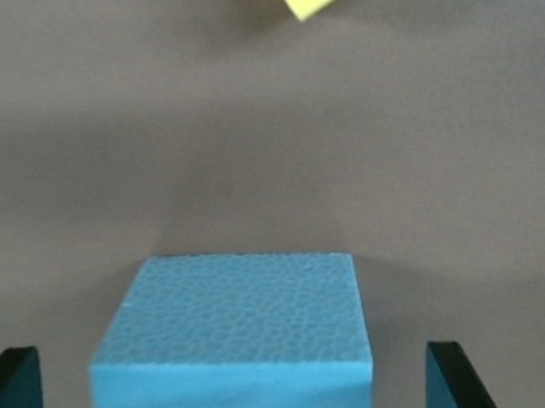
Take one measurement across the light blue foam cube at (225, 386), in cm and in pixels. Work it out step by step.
True span ≈ 5.7 cm
Endpoints: (91, 386), (370, 386)
Span in pixels = 370 - 91 = 279 px
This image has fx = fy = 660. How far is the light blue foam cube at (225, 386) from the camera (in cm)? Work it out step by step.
Distance = focal length × true span / span in pixels = 660 × 5.7 / 279 = 13.5 cm
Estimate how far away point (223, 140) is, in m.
0.187
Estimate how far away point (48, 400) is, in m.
0.203
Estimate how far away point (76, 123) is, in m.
0.187
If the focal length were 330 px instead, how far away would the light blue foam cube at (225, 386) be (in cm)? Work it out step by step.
Distance = focal length × true span / span in pixels = 330 × 5.7 / 279 = 6.7 cm
